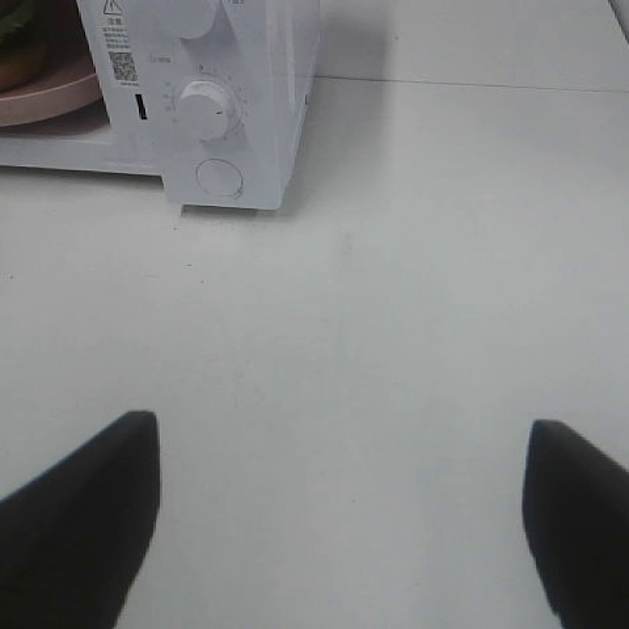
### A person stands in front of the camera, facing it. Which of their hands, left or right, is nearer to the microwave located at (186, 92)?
Right

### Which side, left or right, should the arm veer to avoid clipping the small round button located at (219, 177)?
Right

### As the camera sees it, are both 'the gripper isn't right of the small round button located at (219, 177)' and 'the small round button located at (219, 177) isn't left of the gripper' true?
No

